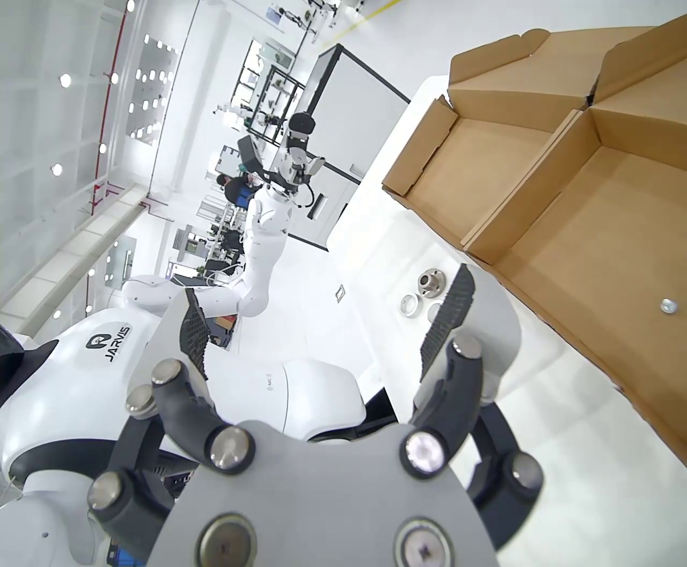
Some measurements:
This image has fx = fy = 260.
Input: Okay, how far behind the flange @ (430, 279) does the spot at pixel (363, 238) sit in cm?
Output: 30.7
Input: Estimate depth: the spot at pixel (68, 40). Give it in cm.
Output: 328.0
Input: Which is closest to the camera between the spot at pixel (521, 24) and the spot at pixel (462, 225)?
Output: spot at pixel (462, 225)
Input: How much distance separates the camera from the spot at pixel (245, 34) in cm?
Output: 481.9
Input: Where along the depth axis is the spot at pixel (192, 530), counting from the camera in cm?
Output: 4.6
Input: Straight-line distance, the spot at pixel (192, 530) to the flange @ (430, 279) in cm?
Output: 45.4
